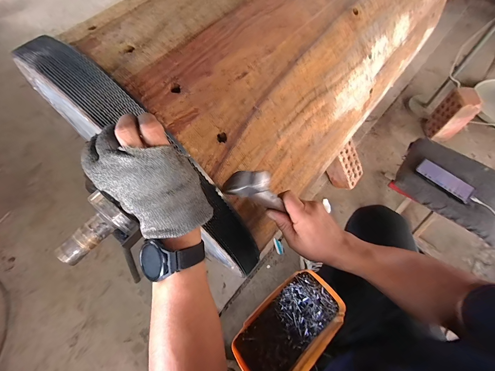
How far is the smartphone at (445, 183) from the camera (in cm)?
75.2
